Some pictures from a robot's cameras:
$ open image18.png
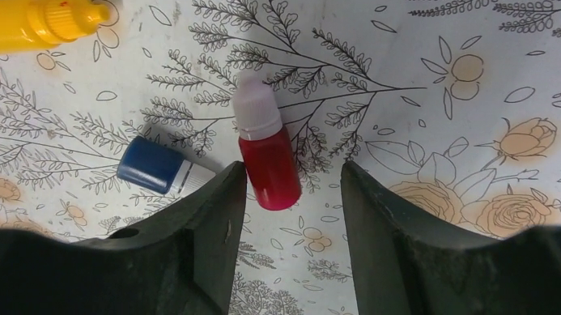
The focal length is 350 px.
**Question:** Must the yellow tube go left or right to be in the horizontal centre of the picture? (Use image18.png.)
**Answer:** Right

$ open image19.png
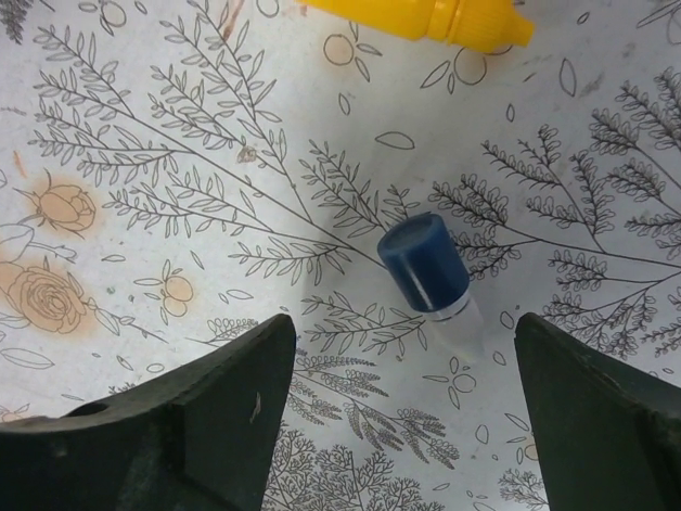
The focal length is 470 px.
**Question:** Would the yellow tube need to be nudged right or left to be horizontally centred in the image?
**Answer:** Left

